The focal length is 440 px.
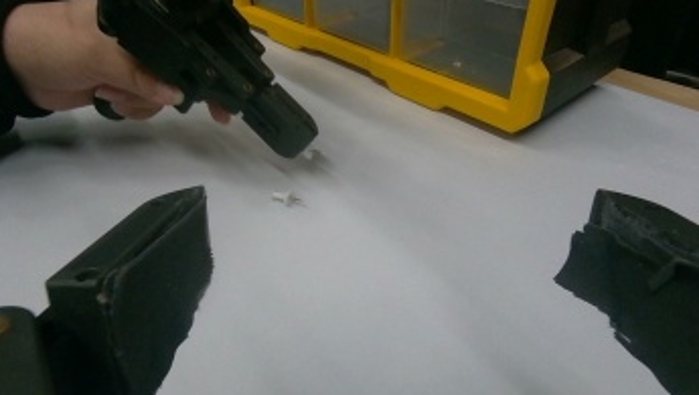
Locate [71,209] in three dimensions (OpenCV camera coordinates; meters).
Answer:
(-0.172, 0.007, 0.272)

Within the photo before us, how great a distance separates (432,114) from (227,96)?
0.168 m

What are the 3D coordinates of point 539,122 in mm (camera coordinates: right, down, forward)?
(145, -57, 333)

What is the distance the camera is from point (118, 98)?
280 millimetres

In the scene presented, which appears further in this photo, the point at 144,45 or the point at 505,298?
the point at 144,45

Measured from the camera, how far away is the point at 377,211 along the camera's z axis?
0.258 m

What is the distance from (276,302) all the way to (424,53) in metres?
0.238

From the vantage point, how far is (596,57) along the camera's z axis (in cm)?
32.8

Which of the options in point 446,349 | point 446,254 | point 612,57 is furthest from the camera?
point 612,57

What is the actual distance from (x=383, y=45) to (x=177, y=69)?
199 mm

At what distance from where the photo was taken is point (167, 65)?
23.9 centimetres

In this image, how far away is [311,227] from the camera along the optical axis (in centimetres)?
25.0

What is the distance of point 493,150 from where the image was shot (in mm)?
306

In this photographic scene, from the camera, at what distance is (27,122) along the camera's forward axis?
365 mm

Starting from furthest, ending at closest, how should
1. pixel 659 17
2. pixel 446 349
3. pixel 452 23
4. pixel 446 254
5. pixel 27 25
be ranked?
pixel 659 17, pixel 452 23, pixel 27 25, pixel 446 254, pixel 446 349

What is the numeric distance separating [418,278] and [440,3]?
0.210m

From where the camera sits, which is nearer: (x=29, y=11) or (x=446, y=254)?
(x=446, y=254)

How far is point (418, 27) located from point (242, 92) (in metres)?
0.169

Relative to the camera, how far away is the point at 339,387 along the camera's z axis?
0.176m

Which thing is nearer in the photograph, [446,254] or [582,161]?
[446,254]

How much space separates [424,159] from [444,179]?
26mm

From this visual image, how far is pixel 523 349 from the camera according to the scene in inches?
7.30

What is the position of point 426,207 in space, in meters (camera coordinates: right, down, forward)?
(0.045, 0.006, 0.260)
